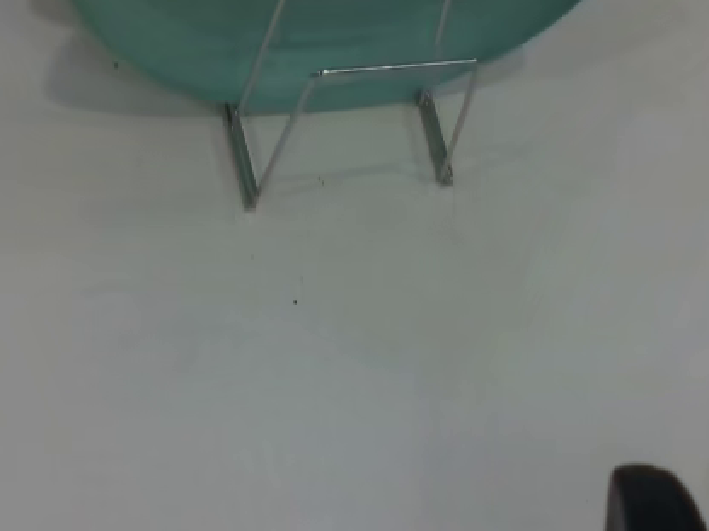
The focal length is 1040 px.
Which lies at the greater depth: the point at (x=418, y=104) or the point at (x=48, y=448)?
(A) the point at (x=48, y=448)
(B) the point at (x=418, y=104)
(B) the point at (x=418, y=104)
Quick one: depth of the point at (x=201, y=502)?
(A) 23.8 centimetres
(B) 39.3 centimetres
(B) 39.3 centimetres
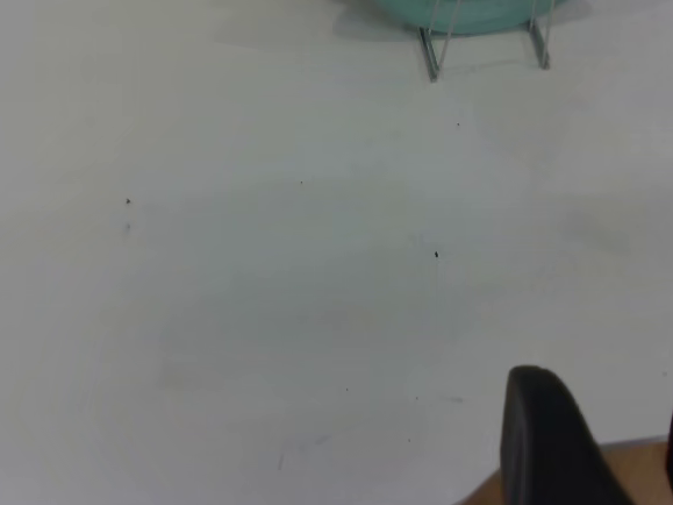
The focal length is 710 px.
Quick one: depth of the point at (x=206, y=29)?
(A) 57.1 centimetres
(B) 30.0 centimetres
(A) 57.1 centimetres
